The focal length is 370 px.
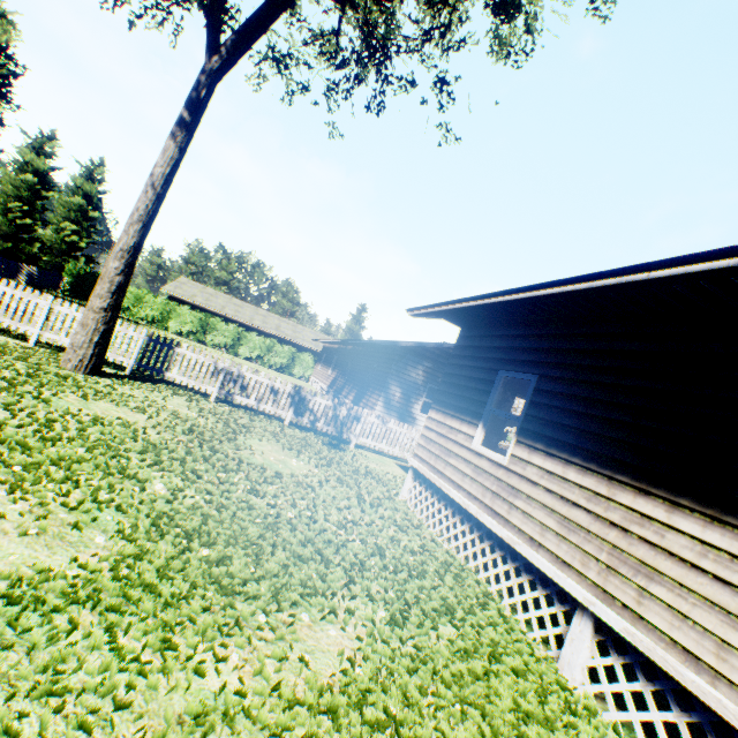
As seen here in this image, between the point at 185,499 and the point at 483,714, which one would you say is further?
the point at 185,499

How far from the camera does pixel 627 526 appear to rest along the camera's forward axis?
4125 mm

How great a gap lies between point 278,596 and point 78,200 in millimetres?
41267

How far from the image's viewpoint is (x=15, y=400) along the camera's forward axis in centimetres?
580

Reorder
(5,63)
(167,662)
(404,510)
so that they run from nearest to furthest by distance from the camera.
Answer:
(167,662), (404,510), (5,63)

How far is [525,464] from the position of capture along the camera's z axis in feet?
18.9

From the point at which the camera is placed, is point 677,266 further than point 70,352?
No

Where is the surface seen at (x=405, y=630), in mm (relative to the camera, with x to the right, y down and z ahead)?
(389, 2799, 3955)

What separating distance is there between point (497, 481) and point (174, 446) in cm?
561

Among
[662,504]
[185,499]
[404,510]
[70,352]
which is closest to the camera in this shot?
[662,504]

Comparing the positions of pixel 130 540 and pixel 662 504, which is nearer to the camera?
pixel 130 540

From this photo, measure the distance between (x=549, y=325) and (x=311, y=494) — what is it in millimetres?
5222

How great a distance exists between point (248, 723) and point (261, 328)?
37980 millimetres

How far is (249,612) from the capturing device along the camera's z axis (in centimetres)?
338

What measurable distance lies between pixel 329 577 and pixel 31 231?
34.4m

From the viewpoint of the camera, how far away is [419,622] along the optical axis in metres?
4.15

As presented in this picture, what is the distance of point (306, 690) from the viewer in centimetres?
282

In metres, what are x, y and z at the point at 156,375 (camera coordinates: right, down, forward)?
(-7.10, 0.21, 12.31)

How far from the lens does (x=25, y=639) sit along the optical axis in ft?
7.84

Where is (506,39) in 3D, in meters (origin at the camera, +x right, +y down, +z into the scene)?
(5.72, -13.65, 15.30)

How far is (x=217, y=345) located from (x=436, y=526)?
1320 inches

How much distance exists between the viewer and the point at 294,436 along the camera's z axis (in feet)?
36.5

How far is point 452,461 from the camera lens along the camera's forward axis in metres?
7.50
